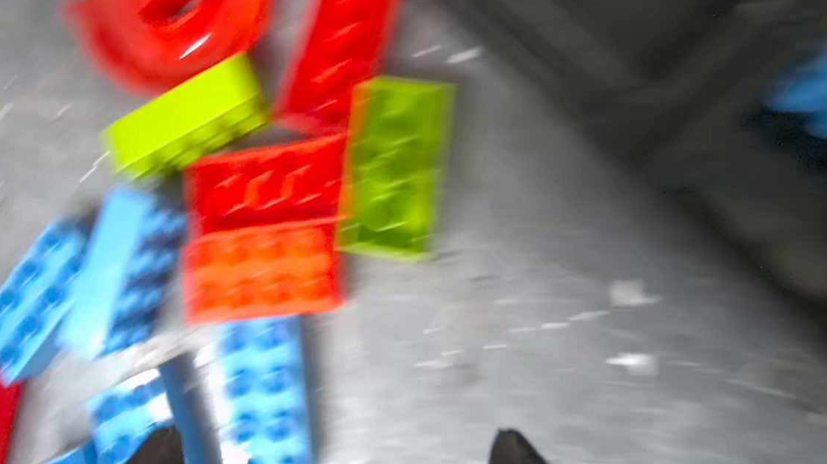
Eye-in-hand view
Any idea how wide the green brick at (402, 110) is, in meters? 0.037m
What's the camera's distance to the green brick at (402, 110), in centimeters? 19.7cm
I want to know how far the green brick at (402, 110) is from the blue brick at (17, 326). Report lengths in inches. 7.4in
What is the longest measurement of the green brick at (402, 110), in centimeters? 6.5cm
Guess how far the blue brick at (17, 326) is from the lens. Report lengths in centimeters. 21.7cm
